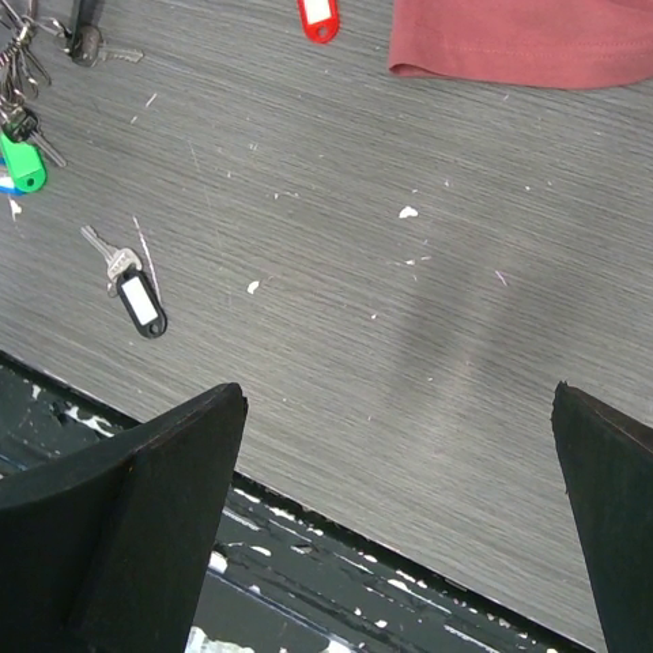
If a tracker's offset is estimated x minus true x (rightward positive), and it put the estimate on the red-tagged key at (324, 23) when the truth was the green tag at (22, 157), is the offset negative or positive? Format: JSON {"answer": "positive"}
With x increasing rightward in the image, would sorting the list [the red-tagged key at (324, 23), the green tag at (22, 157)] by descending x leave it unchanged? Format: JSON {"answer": "yes"}
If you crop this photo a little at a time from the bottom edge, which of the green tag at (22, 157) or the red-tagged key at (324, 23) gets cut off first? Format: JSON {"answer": "the green tag"}
